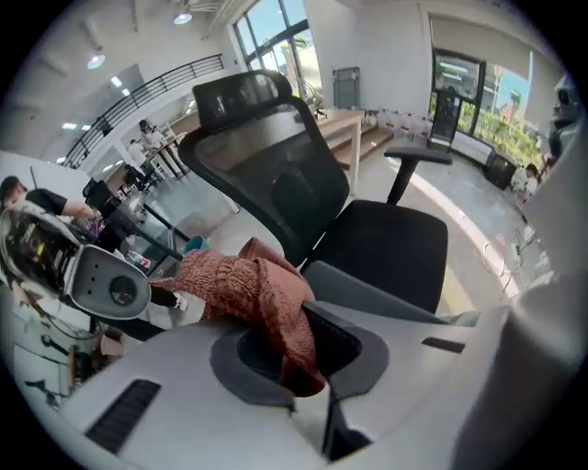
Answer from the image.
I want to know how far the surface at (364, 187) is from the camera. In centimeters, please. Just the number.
140.2

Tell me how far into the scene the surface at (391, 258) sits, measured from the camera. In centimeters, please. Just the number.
43.3

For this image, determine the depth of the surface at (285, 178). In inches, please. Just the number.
18.1

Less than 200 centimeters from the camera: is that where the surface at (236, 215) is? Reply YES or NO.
YES.

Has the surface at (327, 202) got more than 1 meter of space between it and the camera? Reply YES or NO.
NO.

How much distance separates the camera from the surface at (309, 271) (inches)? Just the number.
9.3

